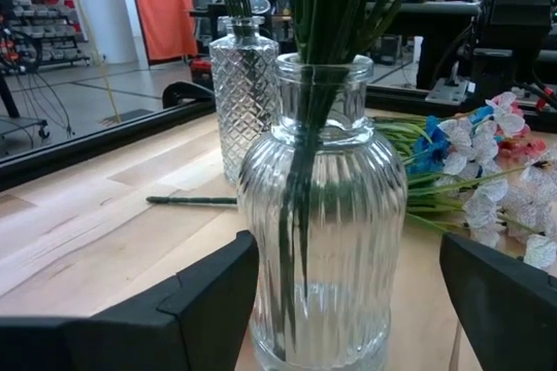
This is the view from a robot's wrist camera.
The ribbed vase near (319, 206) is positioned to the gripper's left.
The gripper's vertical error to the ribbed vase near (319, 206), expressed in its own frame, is 2.2 cm up.
